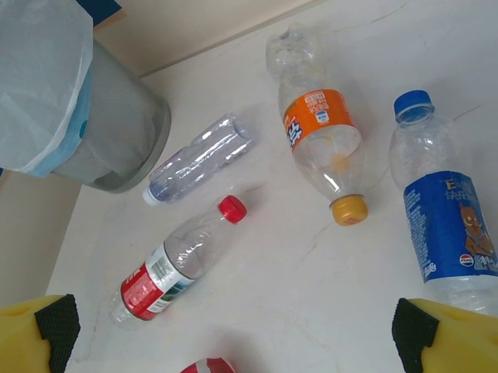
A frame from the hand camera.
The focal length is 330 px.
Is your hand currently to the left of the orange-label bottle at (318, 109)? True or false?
True.
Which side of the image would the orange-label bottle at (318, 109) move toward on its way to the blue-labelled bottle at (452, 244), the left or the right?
Right.
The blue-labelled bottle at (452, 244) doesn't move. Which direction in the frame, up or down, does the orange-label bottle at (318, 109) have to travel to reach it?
Down.
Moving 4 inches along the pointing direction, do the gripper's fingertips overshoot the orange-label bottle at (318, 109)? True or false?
False.
